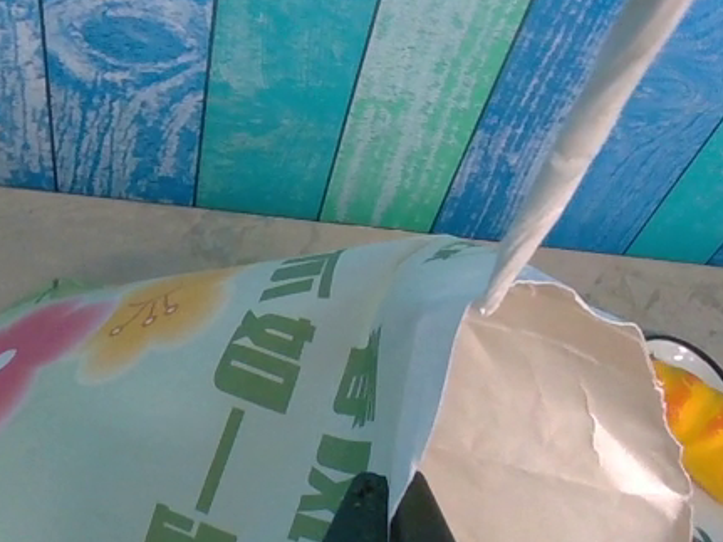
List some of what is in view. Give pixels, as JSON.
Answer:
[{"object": "creased paper bag", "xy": [180, 432]}]

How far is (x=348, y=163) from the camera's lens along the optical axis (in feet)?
1.598

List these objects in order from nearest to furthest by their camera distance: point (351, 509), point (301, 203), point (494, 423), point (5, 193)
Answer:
point (351, 509)
point (494, 423)
point (5, 193)
point (301, 203)

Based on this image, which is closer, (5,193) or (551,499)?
(551,499)

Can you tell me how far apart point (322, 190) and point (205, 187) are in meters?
0.087

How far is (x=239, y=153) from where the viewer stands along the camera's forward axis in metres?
0.471

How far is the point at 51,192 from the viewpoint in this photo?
452 mm

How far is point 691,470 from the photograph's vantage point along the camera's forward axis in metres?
0.410

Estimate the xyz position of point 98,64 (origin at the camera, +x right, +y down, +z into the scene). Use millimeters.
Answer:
(-163, -128, 411)

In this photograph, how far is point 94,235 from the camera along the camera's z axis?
43.7 centimetres

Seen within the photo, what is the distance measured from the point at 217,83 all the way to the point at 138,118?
0.197ft

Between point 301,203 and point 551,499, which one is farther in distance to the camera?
point 301,203

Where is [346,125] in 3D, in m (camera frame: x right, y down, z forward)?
(-0.010, -0.102, 0.464)

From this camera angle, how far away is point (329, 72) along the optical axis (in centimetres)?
43.3

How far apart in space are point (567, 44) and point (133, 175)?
31.5cm

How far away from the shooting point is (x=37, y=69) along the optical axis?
40.9cm

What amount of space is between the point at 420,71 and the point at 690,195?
27.4cm

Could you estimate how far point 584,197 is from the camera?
1.762 ft
